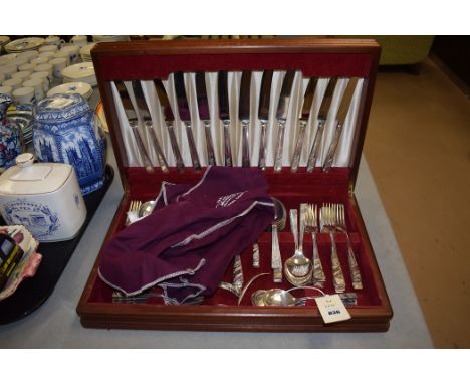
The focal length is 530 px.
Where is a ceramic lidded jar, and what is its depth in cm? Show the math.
Pixel: (71, 138)
Opposite edges: (47, 98), (100, 187)
Span in the image = √((100 − 47)² + (187 − 98)²) = 104 px
True span ≈ 17.3 cm
Depth = focal length × true span / span in the image = 530 × 17.3 / 104 = 88.2 cm
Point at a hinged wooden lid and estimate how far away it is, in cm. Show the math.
Pixel: (236, 60)
Opposite edges: (95, 70), (377, 68)
Span in the image = √((377 − 95)² + (70 − 68)²) = 282 px
True span ≈ 41.3 cm
Depth = focal length × true span / span in the image = 530 × 41.3 / 282 = 77.6 cm
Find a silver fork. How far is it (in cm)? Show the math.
Pixel: (334, 258)
Opposite edges: (324, 204), (340, 292)
Span in the image = √((340 − 324)² + (292 − 204)²) = 89 px
True span ≈ 14.6 cm
Depth = focal length × true span / span in the image = 530 × 14.6 / 89 = 86.9 cm
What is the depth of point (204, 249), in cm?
78.8
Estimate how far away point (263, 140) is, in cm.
91.2
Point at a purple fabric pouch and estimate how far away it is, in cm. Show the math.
Pixel: (190, 235)
Opposite edges: (111, 285), (266, 185)
Span in the image = √((266 − 111)² + (285 − 185)²) = 184 px
True span ≈ 27.2 cm
Depth = focal length × true span / span in the image = 530 × 27.2 / 184 = 78.3 cm
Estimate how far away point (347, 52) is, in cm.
77.1
